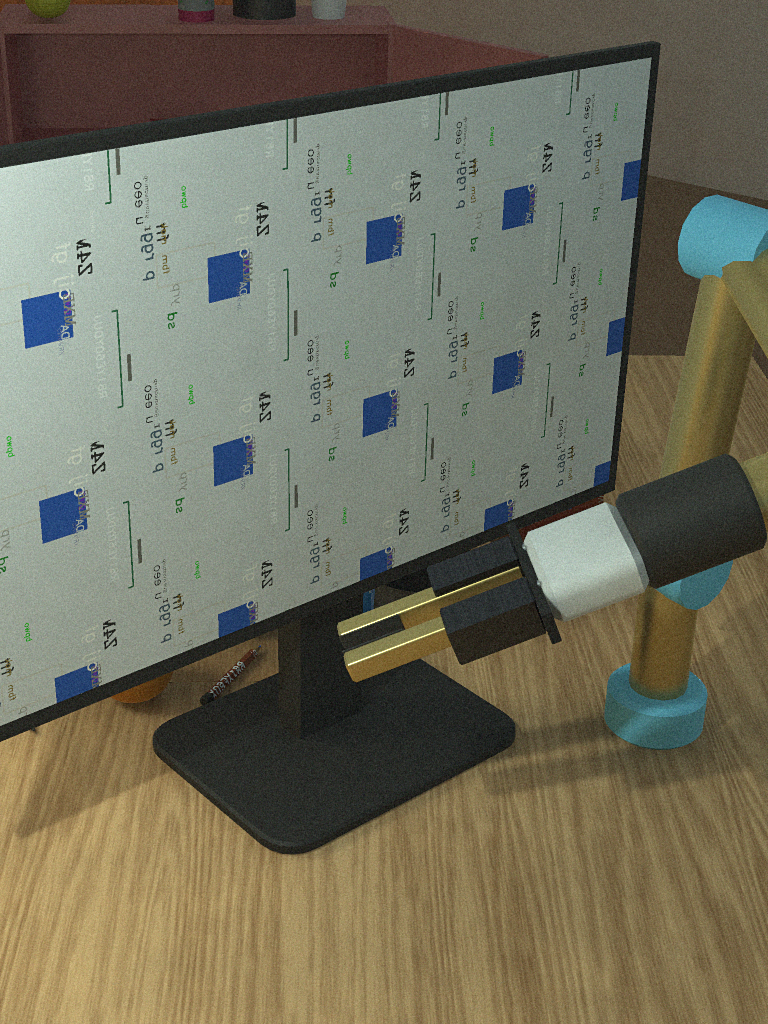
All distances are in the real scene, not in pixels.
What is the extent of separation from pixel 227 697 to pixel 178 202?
0.419 metres

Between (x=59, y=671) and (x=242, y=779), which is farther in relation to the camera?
(x=242, y=779)

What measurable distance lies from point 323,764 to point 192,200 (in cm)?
40.9

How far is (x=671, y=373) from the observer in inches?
68.09

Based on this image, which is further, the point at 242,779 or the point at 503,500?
the point at 503,500

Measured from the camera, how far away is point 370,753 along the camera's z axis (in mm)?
1072

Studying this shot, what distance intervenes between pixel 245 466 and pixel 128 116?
1550mm

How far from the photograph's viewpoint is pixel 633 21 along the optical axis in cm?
479.6

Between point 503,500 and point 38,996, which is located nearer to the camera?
point 38,996

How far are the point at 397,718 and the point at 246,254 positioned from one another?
382mm

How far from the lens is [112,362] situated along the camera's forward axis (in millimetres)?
849

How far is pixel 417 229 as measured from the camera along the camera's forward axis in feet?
3.160

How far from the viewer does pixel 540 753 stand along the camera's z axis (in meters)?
1.093

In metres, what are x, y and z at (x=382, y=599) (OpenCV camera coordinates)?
(-0.001, 0.072, 1.277)

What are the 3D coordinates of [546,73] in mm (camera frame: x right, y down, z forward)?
(104, -279, 988)

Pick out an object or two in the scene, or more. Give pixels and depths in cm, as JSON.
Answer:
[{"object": "monitor", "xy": [306, 403], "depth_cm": 95.6}]

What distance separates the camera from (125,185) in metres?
0.813

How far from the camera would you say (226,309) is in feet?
2.912
